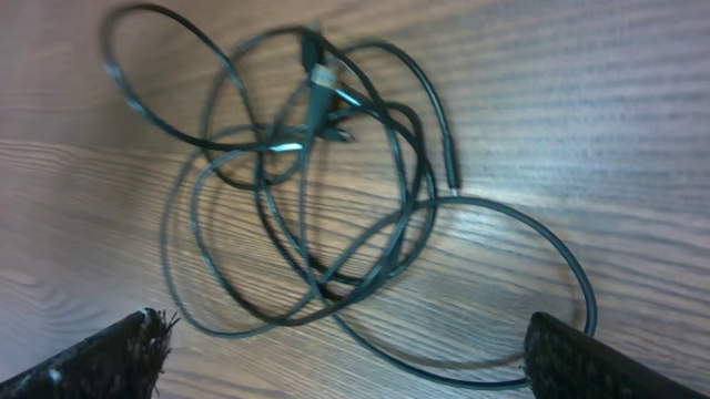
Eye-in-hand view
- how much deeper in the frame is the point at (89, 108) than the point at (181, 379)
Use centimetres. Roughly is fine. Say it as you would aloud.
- Eight centimetres
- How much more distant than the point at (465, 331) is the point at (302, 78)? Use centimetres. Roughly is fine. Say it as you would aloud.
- Six centimetres
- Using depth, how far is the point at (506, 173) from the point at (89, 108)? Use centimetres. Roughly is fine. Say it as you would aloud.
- Forty-three centimetres
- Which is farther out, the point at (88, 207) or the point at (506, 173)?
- The point at (88, 207)
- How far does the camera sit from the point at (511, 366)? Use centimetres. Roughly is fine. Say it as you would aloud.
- Twenty centimetres
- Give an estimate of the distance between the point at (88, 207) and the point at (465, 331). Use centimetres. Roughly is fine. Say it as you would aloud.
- Forty centimetres
